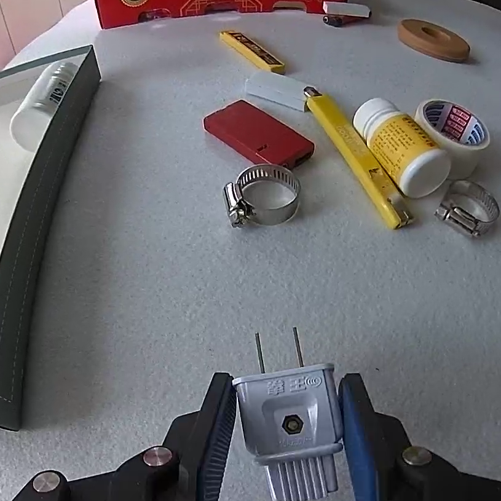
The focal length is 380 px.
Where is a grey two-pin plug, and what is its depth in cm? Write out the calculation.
Position in the image: (289, 410)
Edge pixels: (241, 423), (339, 408)
Size in the image = √((339 - 241)² + (423 - 408)²) = 99 px
Physical size ≈ 2.9 cm
Distance = focal length · physical size / size in the image = 380 · 2.9 / 99 = 11.1 cm
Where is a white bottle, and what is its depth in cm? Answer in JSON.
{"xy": [30, 122], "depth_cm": 18.2}
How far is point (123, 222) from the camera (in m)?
0.189
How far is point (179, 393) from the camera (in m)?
0.150
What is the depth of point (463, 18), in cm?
41.1
